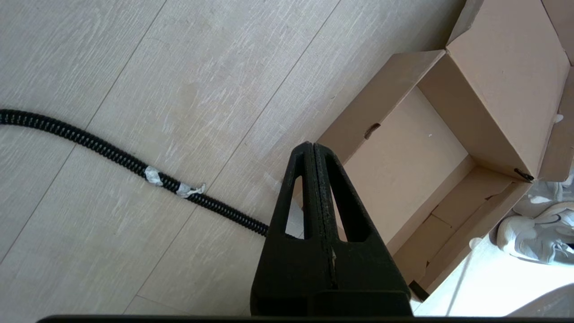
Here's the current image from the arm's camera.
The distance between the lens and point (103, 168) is 339 millimetres.
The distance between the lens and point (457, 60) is 366 millimetres.
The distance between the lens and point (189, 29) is 320 millimetres.
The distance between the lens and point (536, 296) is 717 millimetres.
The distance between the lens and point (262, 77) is 365 millimetres.
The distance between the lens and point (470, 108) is 428 millimetres.
